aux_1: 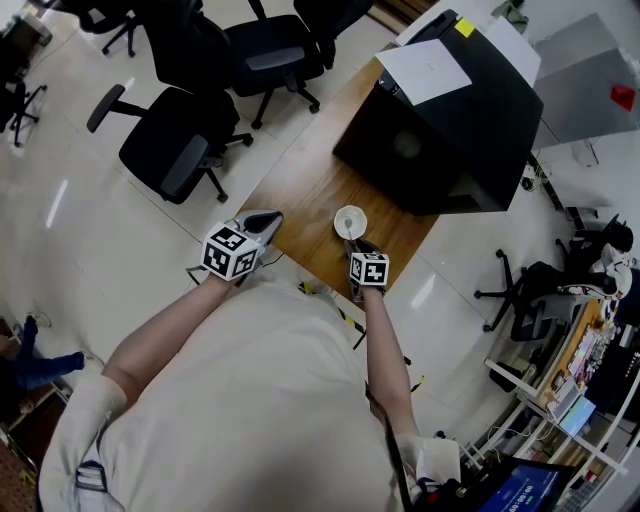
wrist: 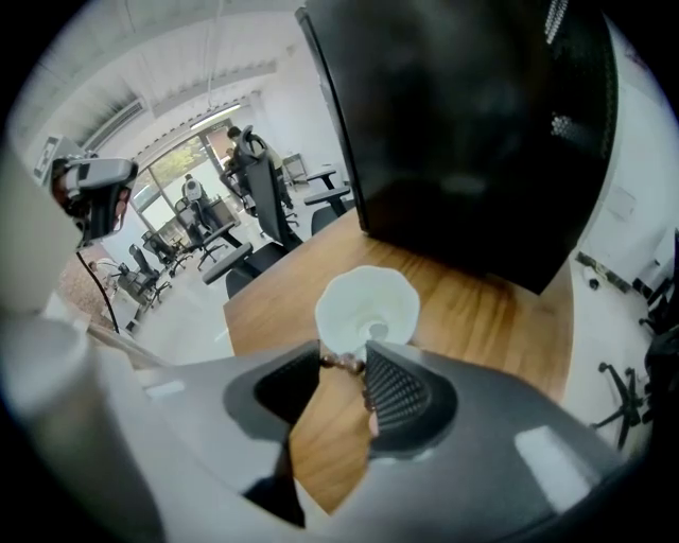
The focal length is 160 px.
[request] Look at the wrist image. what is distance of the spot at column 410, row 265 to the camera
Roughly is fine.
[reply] 28 cm
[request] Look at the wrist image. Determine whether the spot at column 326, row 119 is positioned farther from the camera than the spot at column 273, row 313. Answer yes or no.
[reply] yes
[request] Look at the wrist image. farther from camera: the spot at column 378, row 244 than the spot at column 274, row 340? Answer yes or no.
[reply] yes
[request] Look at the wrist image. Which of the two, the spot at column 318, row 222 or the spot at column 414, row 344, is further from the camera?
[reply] the spot at column 318, row 222
